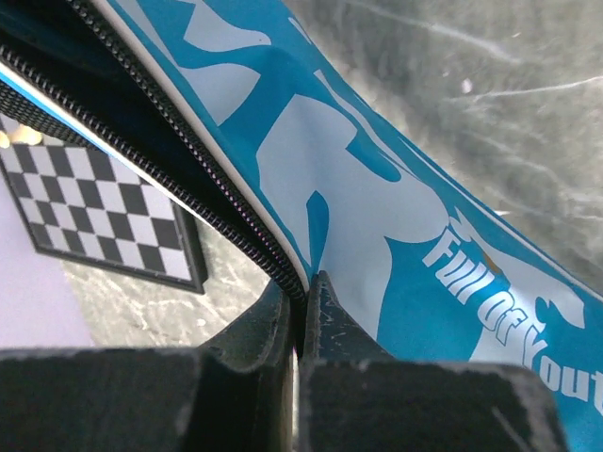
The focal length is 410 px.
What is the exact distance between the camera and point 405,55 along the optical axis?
0.867 ft

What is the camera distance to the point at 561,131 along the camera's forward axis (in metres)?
0.237

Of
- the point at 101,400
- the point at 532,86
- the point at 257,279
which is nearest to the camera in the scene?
the point at 101,400

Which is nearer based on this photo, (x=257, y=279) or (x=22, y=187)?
(x=257, y=279)

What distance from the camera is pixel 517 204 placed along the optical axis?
0.267m

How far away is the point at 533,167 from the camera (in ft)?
0.829

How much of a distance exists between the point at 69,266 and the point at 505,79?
615 mm

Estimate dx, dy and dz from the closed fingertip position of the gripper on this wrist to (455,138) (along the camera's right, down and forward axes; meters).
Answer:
(0.102, -0.077, 0.120)

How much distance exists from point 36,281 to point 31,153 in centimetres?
21.1

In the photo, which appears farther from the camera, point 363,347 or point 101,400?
point 363,347

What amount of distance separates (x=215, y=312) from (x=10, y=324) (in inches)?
12.74

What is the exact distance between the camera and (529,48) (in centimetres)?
22.8

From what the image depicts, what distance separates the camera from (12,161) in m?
0.524

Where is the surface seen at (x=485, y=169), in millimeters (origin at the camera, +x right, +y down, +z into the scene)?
(125, -38, 268)

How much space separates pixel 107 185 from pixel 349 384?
46.8 centimetres

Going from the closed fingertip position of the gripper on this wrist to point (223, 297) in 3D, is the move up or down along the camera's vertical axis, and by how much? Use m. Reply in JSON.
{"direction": "down", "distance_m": 0.062}

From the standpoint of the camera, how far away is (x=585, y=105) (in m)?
0.226

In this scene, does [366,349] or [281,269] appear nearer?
[366,349]

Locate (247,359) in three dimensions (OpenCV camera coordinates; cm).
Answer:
(-1.0, 2.4, 7.3)

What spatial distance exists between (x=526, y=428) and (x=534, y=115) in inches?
10.21

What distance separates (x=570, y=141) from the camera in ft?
0.776

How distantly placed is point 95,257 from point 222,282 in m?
0.188

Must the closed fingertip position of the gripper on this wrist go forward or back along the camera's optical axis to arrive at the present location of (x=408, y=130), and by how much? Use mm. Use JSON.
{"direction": "forward", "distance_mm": 134}

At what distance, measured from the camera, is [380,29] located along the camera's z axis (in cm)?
26.5

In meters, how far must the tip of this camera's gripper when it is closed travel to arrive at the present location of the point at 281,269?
0.038

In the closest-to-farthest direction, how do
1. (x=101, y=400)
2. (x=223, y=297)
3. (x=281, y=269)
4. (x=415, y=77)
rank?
(x=101, y=400) → (x=281, y=269) → (x=415, y=77) → (x=223, y=297)

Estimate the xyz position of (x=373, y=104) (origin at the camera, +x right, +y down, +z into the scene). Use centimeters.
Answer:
(5.2, -8.7, 28.8)
